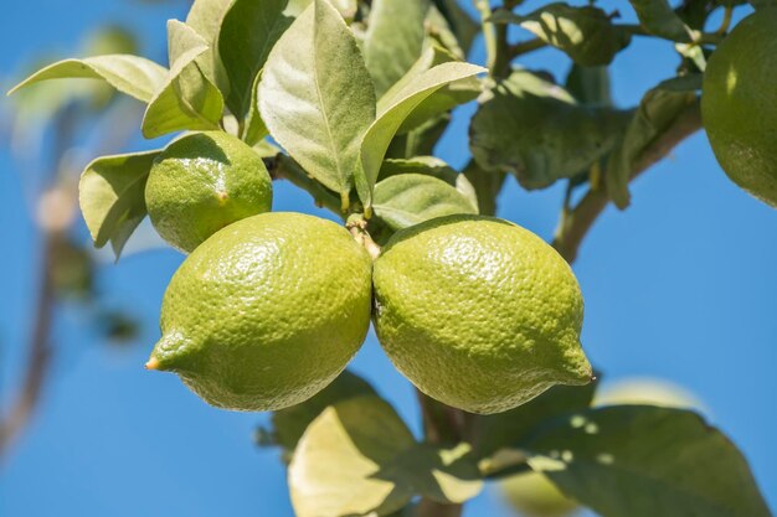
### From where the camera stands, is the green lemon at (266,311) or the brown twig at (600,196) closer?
the green lemon

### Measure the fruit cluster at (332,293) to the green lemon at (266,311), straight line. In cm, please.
roughly 2.3 cm

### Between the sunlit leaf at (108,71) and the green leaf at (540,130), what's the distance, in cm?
roughly 18.5 cm

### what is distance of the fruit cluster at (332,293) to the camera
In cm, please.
roughly 51.5 cm

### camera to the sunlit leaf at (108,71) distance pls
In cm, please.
roughly 56.9 cm

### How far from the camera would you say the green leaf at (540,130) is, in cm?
roughly 65.5 cm

